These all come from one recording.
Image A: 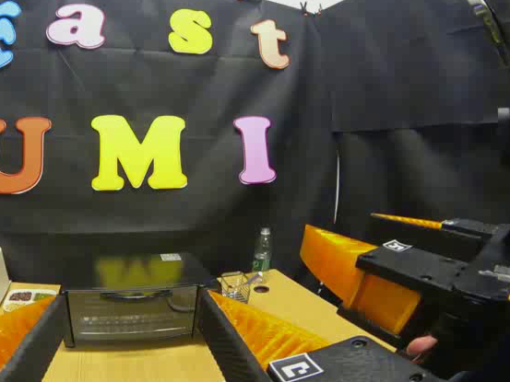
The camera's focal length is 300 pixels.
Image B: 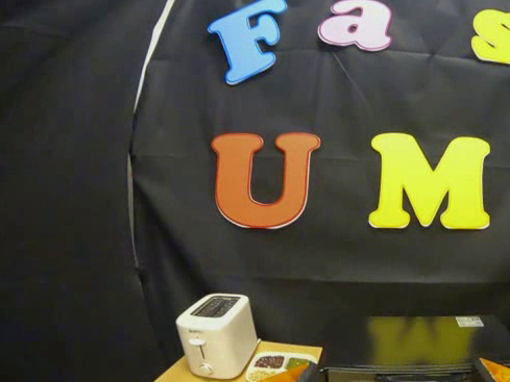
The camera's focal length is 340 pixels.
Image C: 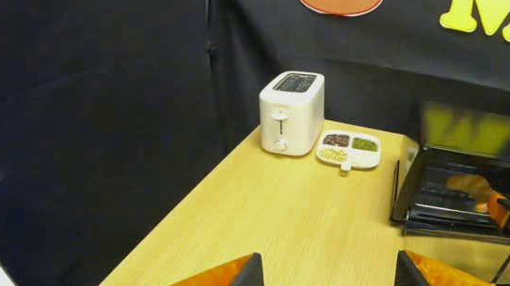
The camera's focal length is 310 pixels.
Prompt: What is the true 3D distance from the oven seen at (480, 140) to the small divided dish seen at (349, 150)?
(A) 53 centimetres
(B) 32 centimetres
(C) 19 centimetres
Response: B

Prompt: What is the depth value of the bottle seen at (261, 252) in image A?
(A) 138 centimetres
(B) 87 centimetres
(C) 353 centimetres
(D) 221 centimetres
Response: B

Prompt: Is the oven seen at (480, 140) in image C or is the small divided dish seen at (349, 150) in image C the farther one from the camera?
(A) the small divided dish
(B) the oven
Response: A

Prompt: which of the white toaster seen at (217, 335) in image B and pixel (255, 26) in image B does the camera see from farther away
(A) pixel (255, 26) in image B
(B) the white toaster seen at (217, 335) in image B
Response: A

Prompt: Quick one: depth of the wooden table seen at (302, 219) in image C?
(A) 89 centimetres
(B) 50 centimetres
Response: B

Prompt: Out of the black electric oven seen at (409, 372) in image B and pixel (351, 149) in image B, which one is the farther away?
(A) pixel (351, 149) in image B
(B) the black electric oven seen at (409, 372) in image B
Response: A

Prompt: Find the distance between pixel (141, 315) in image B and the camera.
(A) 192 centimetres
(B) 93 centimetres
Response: B

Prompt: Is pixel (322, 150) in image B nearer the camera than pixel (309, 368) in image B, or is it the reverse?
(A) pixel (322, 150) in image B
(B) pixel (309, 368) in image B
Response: B

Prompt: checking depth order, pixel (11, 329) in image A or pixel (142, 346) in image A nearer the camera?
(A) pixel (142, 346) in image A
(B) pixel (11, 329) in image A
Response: B

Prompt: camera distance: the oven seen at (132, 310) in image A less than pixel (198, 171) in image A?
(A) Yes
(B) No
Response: A

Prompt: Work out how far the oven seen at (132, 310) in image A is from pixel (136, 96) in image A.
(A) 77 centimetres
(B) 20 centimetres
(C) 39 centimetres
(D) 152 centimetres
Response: A

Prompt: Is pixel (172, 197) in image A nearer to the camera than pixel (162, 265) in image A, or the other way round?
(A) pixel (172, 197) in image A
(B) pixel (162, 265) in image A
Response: B

